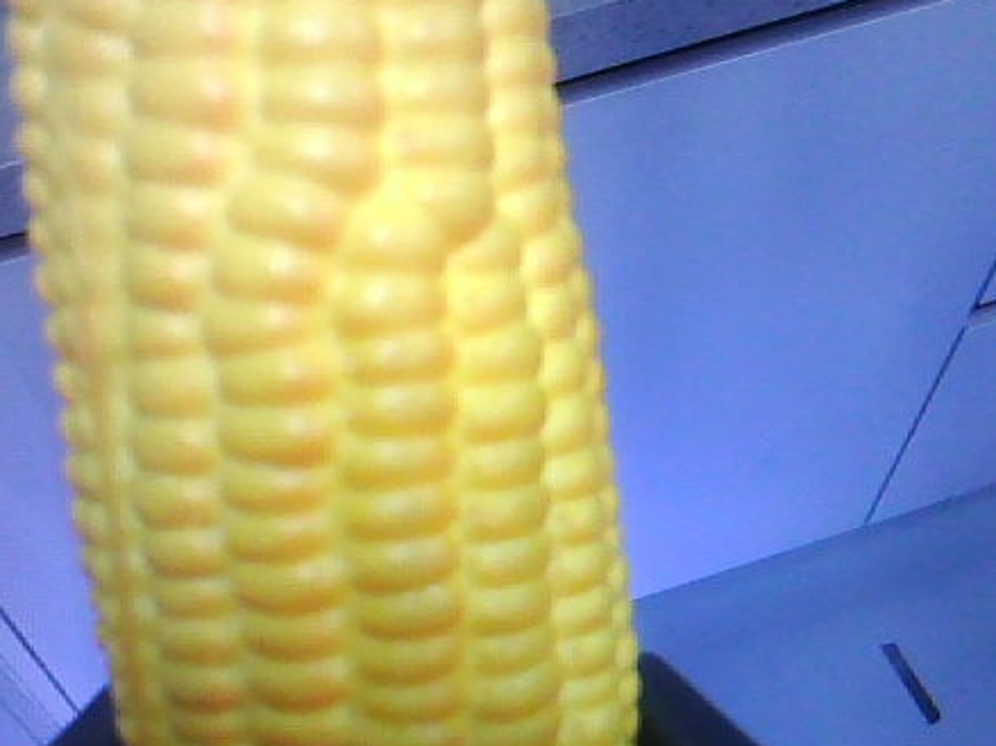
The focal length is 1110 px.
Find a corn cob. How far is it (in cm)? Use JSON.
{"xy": [311, 280], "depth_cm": 7.6}
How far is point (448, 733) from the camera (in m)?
0.082
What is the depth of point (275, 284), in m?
0.076
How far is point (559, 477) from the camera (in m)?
0.085
